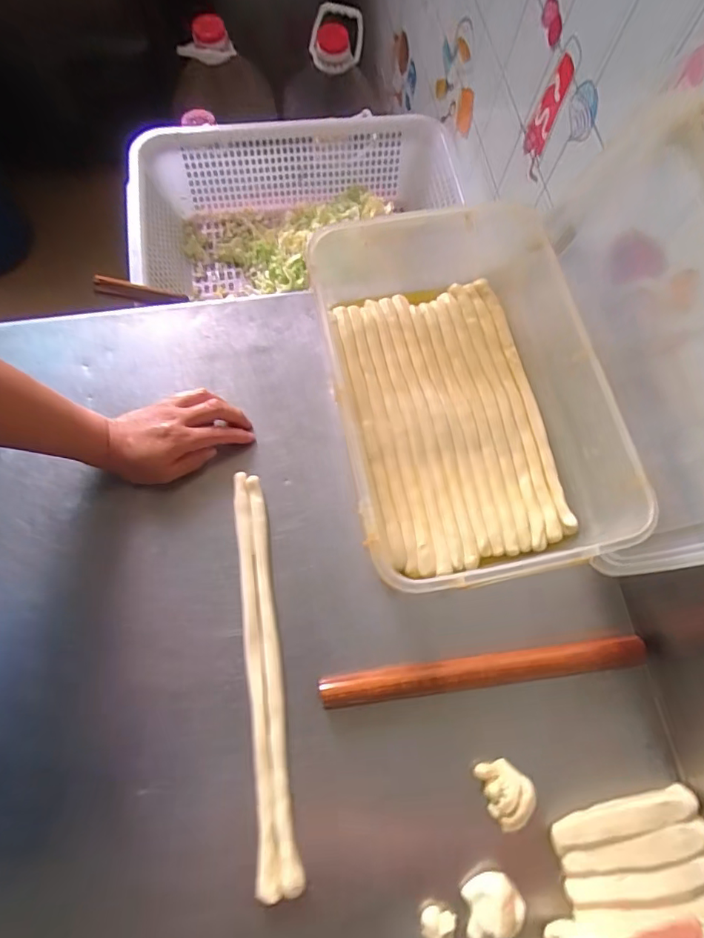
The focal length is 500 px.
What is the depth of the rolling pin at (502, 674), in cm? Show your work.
Edges: (318, 694), (645, 648)
Real size ≈ 30.7 cm
Size in pixels = sqrt((645 - 318)^2 + (694 - 648)^2) = 330 px
Depth = focal length * real size / size in pixels = 500 * 30.7 / 330 = 46.5 cm
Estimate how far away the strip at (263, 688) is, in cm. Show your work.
Edges: (255, 475), (279, 901)
Real size ≈ 39.8 cm
Size in pixels = sqrt((279 - 255)^2 + (901 - 475)^2) = 427 px
Depth = focal length * real size / size in pixels = 500 * 39.8 / 427 = 46.6 cm
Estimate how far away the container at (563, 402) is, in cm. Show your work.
Edges: (443, 209), (521, 577)
Real size ≈ 38.0 cm
Size in pixels = sqrt((521 - 443)^2 + (577 - 209)^2) = 376 px
Depth = focal length * real size / size in pixels = 500 * 38.0 / 376 = 50.5 cm
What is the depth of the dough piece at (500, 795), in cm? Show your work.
Edges: (494, 759), (521, 829)
Real size ≈ 6.5 cm
Size in pixels = sqrt((521 - 494)^2 + (829 - 759)^2) = 75 px
Depth = focal length * real size / size in pixels = 500 * 6.5 / 75 = 43.3 cm
